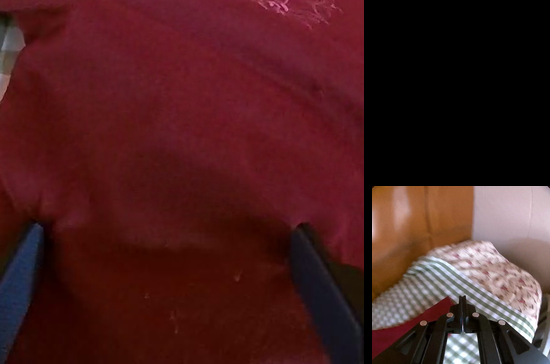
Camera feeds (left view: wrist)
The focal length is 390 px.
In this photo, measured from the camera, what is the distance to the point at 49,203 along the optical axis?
0.368 feet

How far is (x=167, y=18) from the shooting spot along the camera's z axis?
0.138 m

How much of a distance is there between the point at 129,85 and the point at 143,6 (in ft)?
0.121

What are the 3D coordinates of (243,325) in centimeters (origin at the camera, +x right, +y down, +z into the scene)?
(1.7, 4.1, 10.5)

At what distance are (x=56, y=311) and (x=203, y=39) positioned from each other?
10.5cm

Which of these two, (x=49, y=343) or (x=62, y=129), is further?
(x=62, y=129)

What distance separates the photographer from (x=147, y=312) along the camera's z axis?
0.104 metres

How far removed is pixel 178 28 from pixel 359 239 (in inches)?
3.93

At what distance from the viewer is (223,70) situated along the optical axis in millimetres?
134

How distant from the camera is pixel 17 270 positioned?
0.087m

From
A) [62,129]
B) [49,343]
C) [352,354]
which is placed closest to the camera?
[352,354]

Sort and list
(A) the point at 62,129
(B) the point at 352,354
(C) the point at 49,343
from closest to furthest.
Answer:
(B) the point at 352,354 < (C) the point at 49,343 < (A) the point at 62,129

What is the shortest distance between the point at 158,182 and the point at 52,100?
45 millimetres

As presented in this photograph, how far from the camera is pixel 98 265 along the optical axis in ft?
0.355

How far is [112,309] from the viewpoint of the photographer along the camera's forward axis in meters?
0.103

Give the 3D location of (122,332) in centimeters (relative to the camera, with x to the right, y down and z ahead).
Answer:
(-1.6, 4.1, 10.1)

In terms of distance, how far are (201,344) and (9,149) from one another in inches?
3.29

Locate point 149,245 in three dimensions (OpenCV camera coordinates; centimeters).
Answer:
(-0.9, 1.8, 11.2)

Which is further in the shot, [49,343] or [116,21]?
[116,21]

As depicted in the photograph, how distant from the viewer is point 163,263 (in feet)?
0.365

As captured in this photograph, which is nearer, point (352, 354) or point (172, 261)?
point (352, 354)

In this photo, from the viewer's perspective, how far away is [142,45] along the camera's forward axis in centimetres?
13.1

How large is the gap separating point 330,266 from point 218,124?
0.189ft
